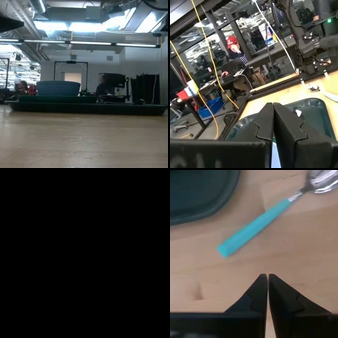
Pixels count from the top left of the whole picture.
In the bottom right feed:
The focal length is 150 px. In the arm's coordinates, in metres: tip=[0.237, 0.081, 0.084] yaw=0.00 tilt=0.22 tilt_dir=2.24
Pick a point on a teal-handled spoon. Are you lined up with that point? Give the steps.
Teal-handled spoon: at (259, 223)
Spot straight below the gripper: (272, 254)
Error right in the picture ≈ -0.017 m
Error up in the picture ≈ 0.040 m
Picture right, in the arm's axes = (cos(yaw), sin(yaw)) = (cos(0.00), sin(0.00)) = (1.000, 0.000)
Picture up, in the arm's axes = (-sin(yaw), cos(yaw)) = (0.000, 1.000)
Move = error right × picture right + error up × picture up = -0.017 × (1.000, 0.000) + 0.040 × (0.000, 1.000) = (-0.017, 0.040) m
Target = tip + move = (0.237, 0.081) + (-0.017, 0.040) = (0.220, 0.121) m
Distance to move = √((-0.017)² + 0.040²) = 0.043 m
Lined up (within 0.02 m)? 0.043 ≥ 0.02, so no
